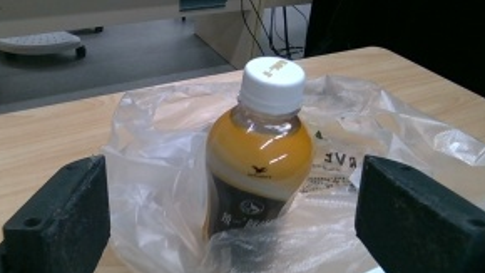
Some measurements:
Scanning the photo from top to bottom, which of the bottle at (260, 141) or the white cap at (273, 77) would you reach last?
(a) the white cap (b) the bottle
b
Which is nearer to bumping into the bottom border of the picture: the white cap at (273, 77) or the bottle at (260, 141)?
(a) the white cap (b) the bottle
b
If both sat the same distance from one lamp, which of the bottle at (260, 141) or the white cap at (273, 77) would cast the larger shadow?
(a) the white cap (b) the bottle
b
